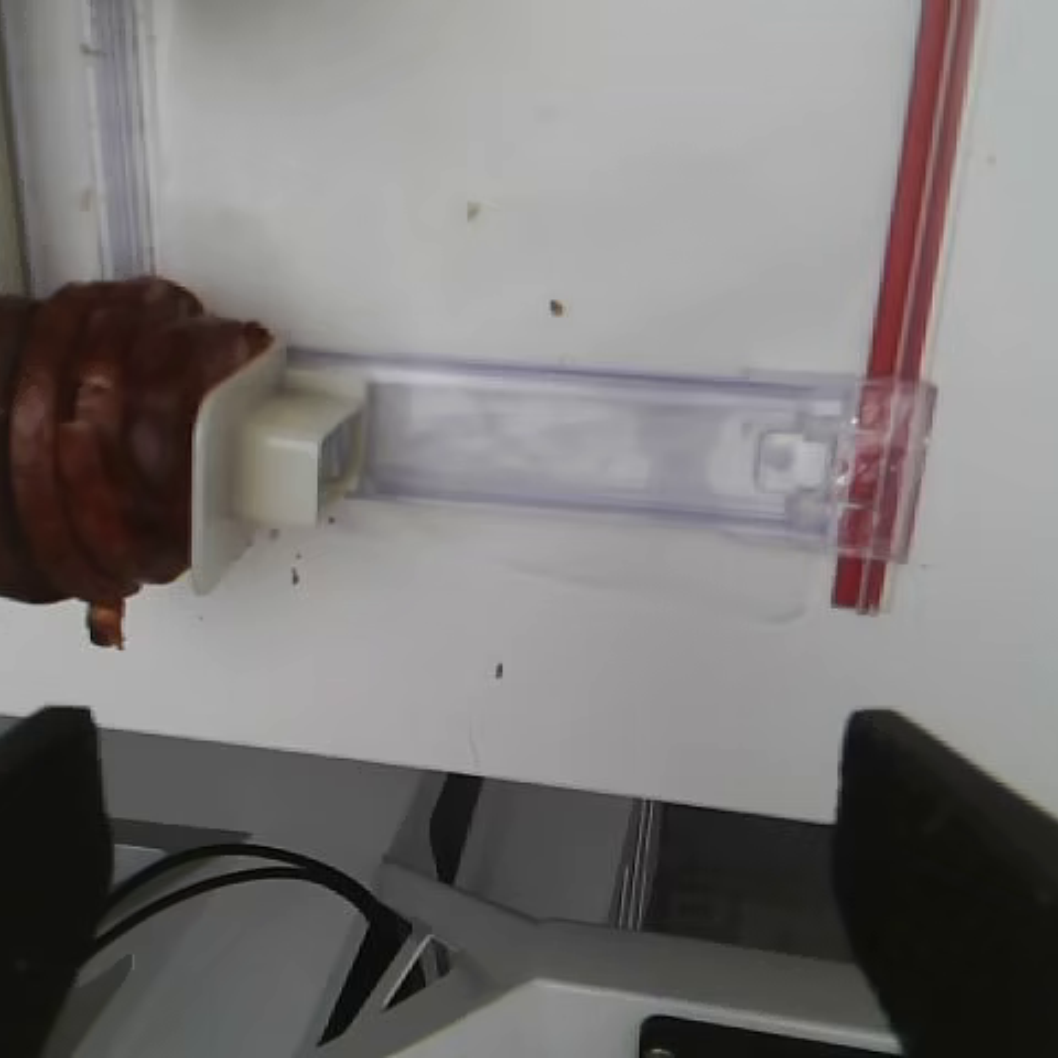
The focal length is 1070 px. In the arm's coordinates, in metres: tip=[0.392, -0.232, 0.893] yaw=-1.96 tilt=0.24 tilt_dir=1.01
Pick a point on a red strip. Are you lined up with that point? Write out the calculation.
Red strip: at (900, 318)
Spot straight below the gripper: (603, 459)
Gap right in the image ≈ 0.058 m
Gap up in the image ≈ 0.033 m
Image right, in the arm's axes = (cos(yaw), sin(yaw)) = (cos(-1.96), sin(-1.96)) = (-0.379, -0.925)
Image up, in the arm's axes = (-sin(yaw), cos(yaw)) = (0.925, -0.379)
Move = gap right × image right + gap up × image up = 0.058 × (-0.379, -0.925) + 0.033 × (0.925, -0.379) = (0.009, -0.066) m
Target = tip + move = (0.392, -0.232) + (0.009, -0.066) = (0.401, -0.298) m
Length of the move = √(0.009² + (-0.066)²) = 0.067 m
Lined up (within 0.02 m)? 0.067 ≥ 0.02, so no
